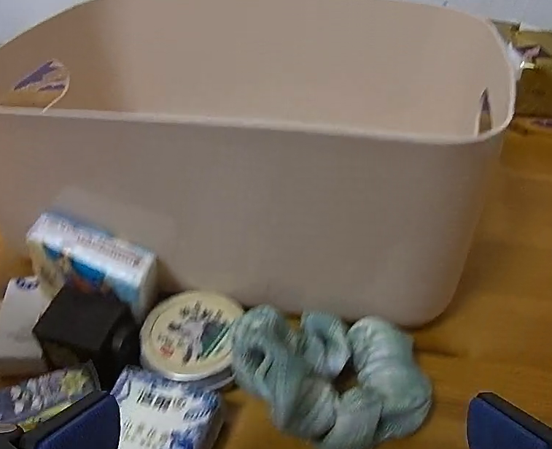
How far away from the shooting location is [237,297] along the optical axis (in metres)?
0.272

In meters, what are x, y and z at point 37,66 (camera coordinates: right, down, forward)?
(-0.166, -0.113, 0.346)

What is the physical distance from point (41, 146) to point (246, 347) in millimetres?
133

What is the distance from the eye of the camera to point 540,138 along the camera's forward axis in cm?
43.6

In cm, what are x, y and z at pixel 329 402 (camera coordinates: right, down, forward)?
(2.1, 6.9, 20.4)

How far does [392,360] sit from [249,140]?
0.112 metres

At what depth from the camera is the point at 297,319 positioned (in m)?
0.277

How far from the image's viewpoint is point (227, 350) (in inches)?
9.54

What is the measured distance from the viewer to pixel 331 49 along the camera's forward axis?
378 mm

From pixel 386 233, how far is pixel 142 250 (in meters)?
0.117

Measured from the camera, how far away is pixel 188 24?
0.398 meters

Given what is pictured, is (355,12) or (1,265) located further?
(355,12)

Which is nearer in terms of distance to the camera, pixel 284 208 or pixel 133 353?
pixel 284 208

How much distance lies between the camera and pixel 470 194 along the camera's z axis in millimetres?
209

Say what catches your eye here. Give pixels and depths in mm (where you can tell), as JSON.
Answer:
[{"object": "round tin", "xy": [189, 335], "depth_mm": 250}, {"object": "green scrunchie", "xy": [335, 382]}, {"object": "white box", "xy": [18, 324], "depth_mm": 264}, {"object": "black box", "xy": [84, 331], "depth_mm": 240}, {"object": "blue-and-white carton", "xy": [95, 262], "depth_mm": 247}, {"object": "beige plastic bin", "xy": [233, 211], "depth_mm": 231}]

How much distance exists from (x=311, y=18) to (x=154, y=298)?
0.742 feet

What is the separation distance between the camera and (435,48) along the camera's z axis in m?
0.351
